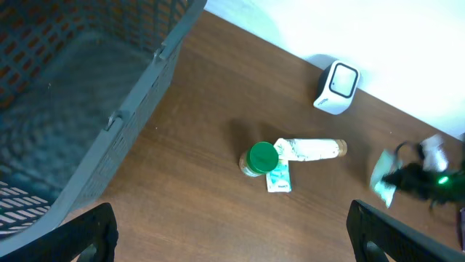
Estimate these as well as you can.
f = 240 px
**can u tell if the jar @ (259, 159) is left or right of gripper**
right

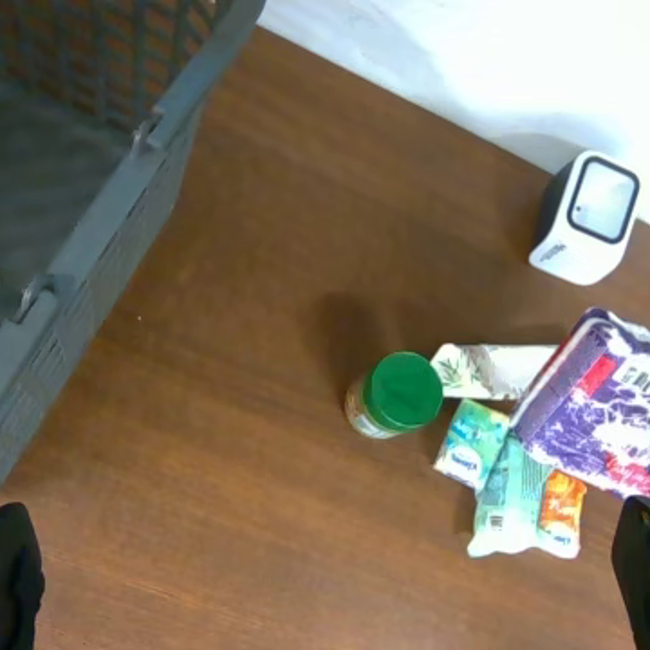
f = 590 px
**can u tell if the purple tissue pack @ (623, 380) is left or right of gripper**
right

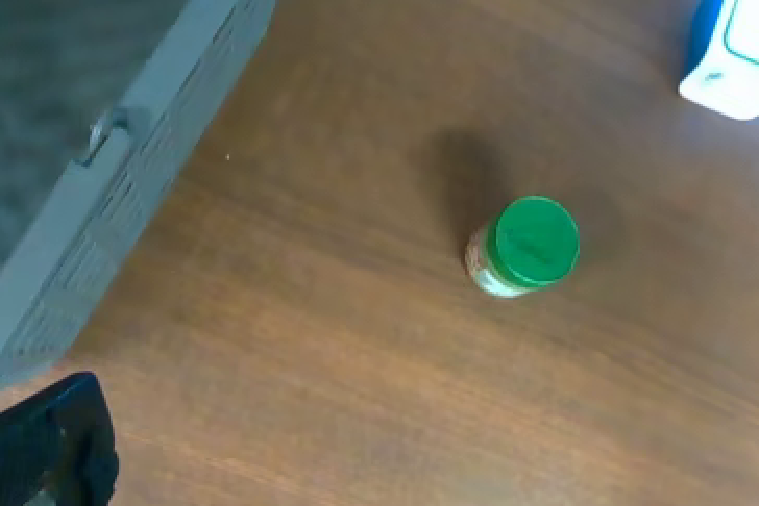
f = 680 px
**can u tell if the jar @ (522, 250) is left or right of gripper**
right

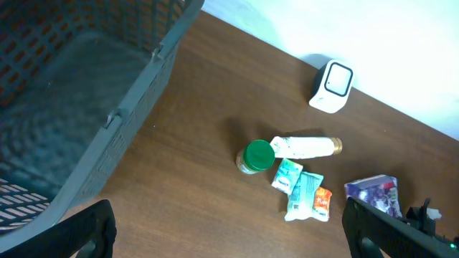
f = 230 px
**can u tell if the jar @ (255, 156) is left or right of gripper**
right

